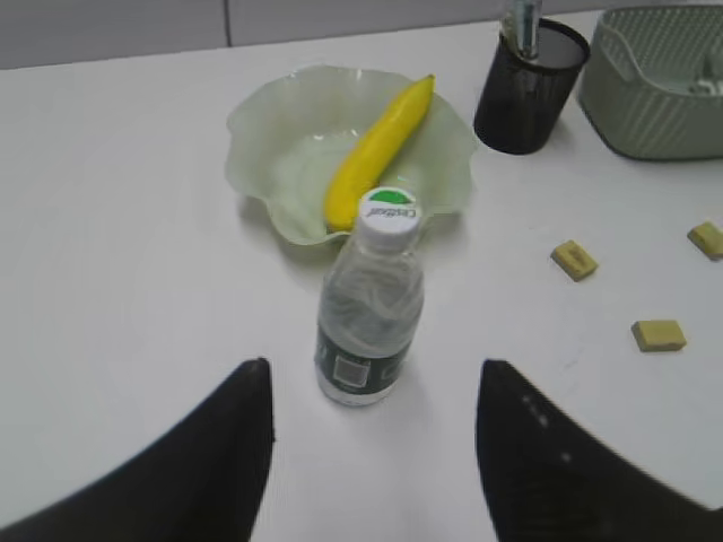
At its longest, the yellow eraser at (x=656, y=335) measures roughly 3.5 centimetres.
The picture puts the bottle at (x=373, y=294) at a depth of 28.9 centimetres.
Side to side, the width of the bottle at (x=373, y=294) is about 5.5 centimetres.
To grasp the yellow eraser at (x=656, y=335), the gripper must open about 2.2 centimetres.
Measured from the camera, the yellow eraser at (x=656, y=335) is 42.1 centimetres away.
